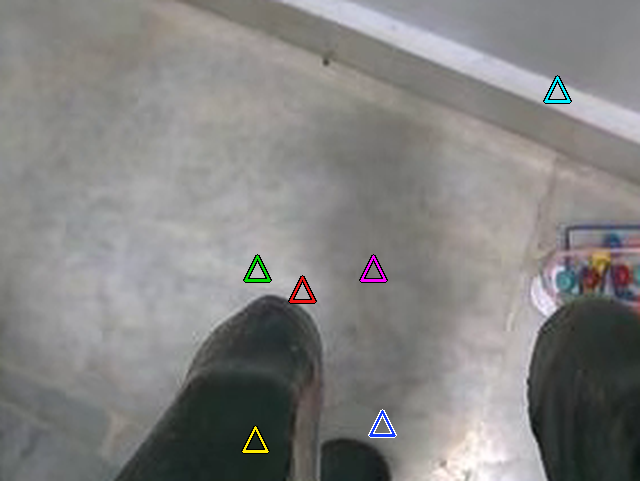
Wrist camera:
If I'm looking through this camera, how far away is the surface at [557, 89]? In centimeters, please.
approx. 57.8 cm
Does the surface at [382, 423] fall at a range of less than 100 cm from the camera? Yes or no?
yes
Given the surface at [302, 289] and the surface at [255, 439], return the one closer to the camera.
the surface at [255, 439]
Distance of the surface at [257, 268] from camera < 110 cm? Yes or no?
yes
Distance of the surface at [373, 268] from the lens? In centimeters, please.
approx. 65.6 cm
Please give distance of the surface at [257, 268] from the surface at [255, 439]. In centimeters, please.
approx. 59.7 cm
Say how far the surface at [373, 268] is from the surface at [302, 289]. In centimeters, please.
approx. 5.2 cm
